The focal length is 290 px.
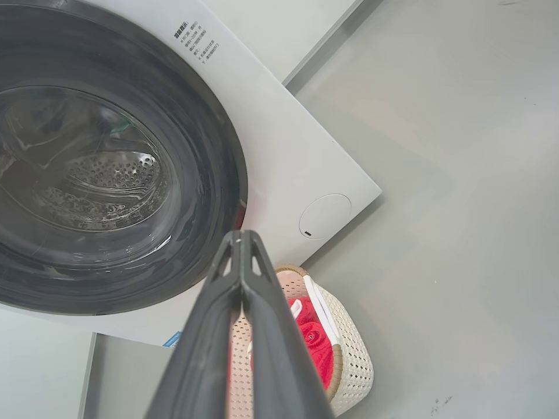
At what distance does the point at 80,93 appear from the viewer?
0.344 m

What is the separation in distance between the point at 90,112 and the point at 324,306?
0.428m

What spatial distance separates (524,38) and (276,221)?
23.92 inches

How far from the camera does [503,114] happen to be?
1.809ft

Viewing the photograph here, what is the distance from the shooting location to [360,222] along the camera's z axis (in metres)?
0.645

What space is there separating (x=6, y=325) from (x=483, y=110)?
62.45 inches

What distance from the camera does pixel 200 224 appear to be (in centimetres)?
46.4

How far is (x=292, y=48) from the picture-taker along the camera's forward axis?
102.0 cm

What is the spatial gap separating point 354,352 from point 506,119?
0.490m

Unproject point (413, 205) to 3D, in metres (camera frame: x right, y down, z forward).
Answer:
(0.259, -0.008, 0.582)

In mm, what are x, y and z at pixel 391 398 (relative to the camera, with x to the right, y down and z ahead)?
(173, 292, 428)

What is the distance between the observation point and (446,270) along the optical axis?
1.566 feet

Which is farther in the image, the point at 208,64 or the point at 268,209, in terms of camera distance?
the point at 268,209

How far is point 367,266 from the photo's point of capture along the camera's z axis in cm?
57.6

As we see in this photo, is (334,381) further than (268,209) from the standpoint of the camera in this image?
No

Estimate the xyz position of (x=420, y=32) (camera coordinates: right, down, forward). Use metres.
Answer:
(0.380, -0.479, 0.828)

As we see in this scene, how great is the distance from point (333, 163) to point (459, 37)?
1.644ft

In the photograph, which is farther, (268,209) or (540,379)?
(268,209)

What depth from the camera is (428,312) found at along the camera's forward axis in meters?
0.462

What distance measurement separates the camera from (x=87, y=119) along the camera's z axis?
1.238 feet

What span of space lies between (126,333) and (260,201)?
421 millimetres
